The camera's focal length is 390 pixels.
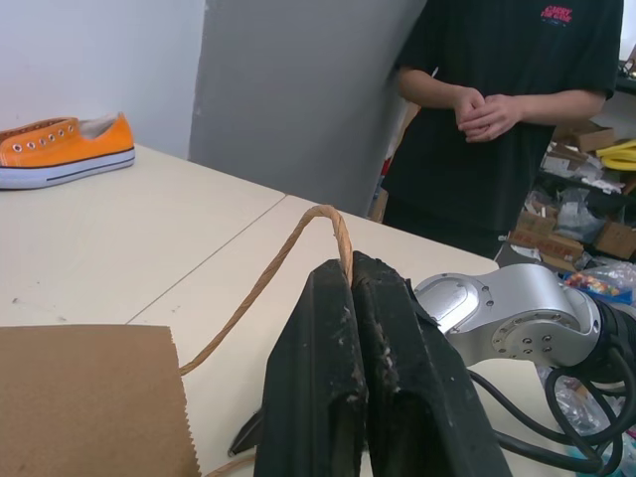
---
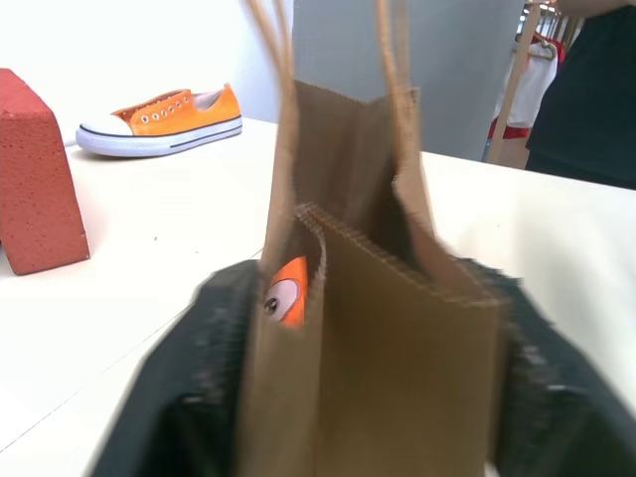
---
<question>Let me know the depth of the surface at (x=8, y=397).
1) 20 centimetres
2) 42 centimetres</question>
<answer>1</answer>
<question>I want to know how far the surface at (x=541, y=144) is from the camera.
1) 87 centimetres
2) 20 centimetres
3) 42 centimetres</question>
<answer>1</answer>
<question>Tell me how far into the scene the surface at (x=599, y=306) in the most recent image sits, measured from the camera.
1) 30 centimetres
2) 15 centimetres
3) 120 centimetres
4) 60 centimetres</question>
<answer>1</answer>
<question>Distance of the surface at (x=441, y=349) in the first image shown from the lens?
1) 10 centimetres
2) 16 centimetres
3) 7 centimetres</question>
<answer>3</answer>
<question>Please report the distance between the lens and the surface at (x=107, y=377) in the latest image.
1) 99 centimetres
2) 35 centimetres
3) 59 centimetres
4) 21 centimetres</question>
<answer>4</answer>
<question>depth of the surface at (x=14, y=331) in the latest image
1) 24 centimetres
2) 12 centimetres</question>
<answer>1</answer>
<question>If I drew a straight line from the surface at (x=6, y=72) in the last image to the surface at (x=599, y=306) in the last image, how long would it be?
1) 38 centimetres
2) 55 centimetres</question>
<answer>2</answer>
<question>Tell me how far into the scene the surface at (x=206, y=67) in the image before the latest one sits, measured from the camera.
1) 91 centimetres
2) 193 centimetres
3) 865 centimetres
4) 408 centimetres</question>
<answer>1</answer>
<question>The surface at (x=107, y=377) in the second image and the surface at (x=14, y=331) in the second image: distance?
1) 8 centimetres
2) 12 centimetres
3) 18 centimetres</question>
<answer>1</answer>
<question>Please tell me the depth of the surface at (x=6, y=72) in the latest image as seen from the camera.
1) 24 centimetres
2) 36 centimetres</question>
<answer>2</answer>
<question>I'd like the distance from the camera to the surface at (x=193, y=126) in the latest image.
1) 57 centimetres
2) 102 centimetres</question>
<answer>1</answer>
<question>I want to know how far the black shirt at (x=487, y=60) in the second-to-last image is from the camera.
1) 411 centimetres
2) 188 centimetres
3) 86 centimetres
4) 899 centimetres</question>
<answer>3</answer>
